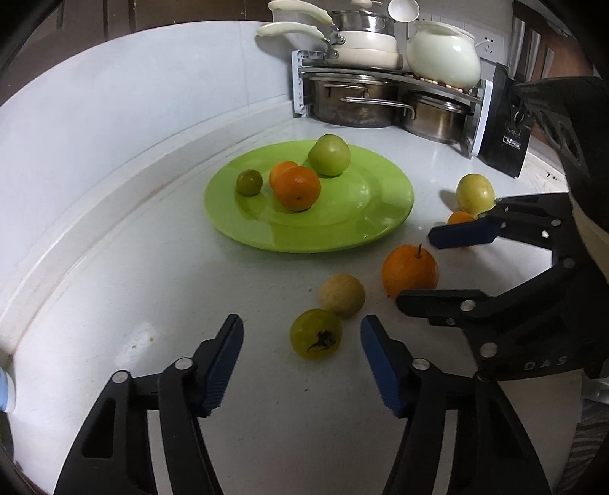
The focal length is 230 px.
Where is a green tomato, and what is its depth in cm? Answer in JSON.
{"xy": [316, 338], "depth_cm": 11.6}
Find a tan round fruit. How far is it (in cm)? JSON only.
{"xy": [342, 295], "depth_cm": 13.7}
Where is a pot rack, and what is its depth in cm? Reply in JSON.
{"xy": [298, 83], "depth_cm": 40.2}
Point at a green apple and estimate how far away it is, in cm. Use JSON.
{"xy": [330, 155], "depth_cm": 23.5}
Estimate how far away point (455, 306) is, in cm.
9.6
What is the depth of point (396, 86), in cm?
36.6
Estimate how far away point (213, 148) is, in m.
0.340
